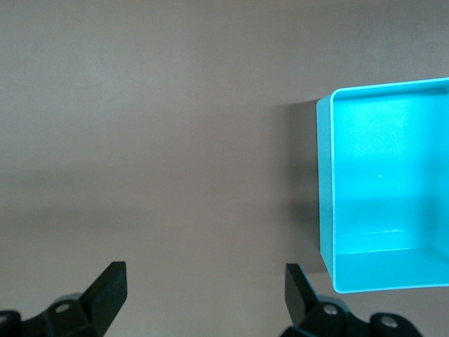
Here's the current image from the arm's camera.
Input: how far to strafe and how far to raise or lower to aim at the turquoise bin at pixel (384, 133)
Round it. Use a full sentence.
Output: The gripper is lined up with the turquoise bin once it moves 0.30 meters right and 0.09 meters up.
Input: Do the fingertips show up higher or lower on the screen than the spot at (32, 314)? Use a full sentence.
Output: In the photo, the fingertips appear higher than the spot at (32, 314).
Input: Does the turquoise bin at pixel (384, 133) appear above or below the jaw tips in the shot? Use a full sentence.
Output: In the shot, the turquoise bin at pixel (384, 133) is above the jaw tips.
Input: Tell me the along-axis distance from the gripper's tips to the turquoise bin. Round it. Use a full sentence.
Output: Only counting the approach direction, the turquoise bin is forward of the fingertip plane by 0.33 meters.
